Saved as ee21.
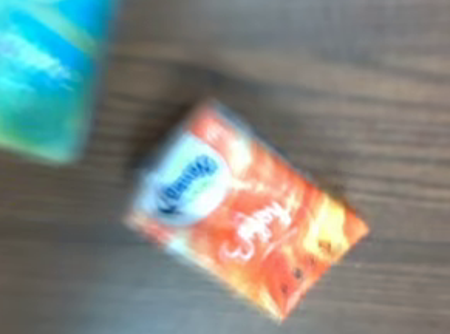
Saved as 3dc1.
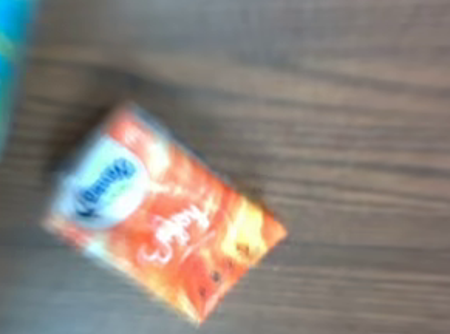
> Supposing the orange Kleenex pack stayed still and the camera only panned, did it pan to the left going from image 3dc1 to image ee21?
yes
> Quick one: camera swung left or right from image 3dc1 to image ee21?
left
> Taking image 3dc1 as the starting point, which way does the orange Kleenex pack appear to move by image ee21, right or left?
right
